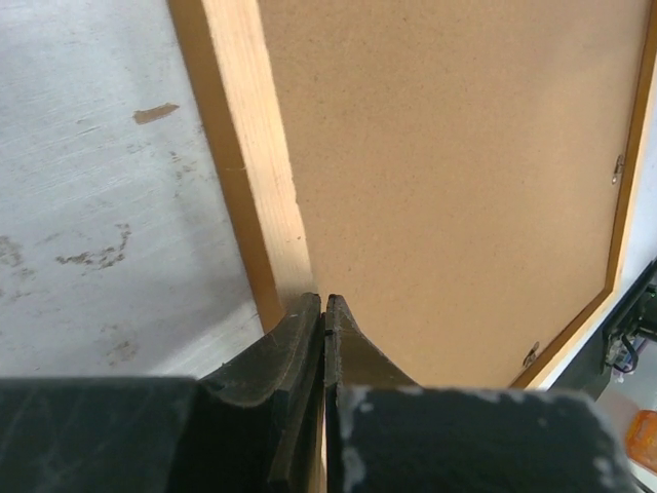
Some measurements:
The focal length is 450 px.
the spot at pixel (x=14, y=222)-to-spot at pixel (x=426, y=109) depth gap:
75 mm.
farther of the spot at pixel (x=86, y=131) and the spot at pixel (x=615, y=419):
The spot at pixel (x=615, y=419).
the spot at pixel (x=242, y=202) camera range:
136 mm.
the spot at pixel (x=327, y=229) depth (from camera):
165 mm.
sensor-to-spot at pixel (x=126, y=176) distance:
122 mm.
